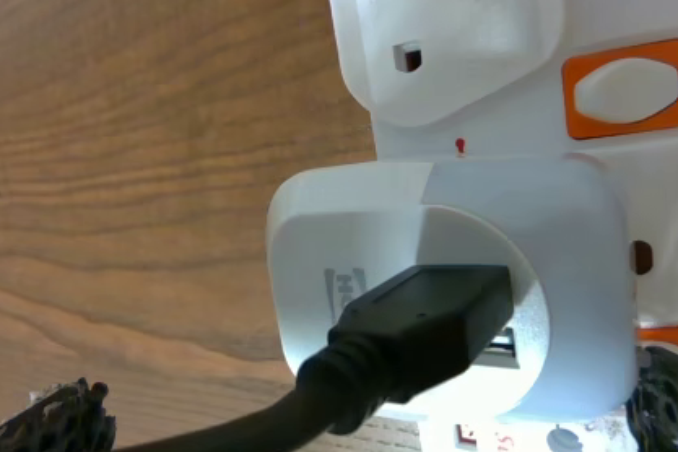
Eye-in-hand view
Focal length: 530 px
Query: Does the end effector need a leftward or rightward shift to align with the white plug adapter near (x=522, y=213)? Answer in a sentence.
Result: That's right.
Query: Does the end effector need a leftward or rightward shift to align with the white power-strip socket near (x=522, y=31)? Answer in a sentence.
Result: That's right.
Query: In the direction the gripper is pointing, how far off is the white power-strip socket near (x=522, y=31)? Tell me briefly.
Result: 3.1 centimetres from the fingertips.
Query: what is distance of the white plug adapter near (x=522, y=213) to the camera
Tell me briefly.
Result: Close to 7.8 centimetres.
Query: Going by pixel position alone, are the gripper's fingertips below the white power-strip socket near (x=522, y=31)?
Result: Yes.
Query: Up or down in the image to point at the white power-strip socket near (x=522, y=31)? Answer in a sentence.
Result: The gripper should go up.
